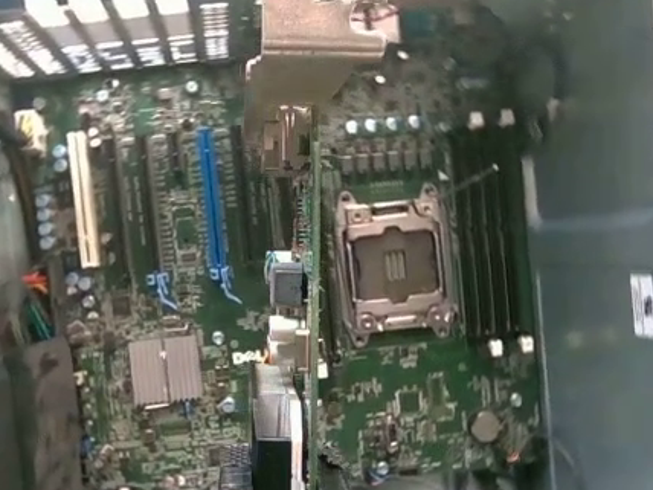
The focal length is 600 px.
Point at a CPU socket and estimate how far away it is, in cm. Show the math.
Location: (394, 267)
Edge pixels: (388, 202), (400, 328)
Size in pixels = sqrt((400 - 388)^2 + (328 - 202)^2) = 127 px
Actual size: about 8.3 cm
Distance from the camera = focal length * actual size / size in pixels = 600 * 8.3 / 127 = 39.2 cm
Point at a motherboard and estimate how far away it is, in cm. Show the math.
Location: (177, 248)
Edge pixels: (48, 295), (524, 229)
Size in pixels = sqrt((524 - 48)^2 + (295 - 229)^2) = 481 px
Actual size: about 31.3 cm
Distance from the camera = focal length * actual size / size in pixels = 600 * 31.3 / 481 = 39.0 cm
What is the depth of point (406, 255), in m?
0.397
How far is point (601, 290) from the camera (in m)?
0.327
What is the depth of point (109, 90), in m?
0.392
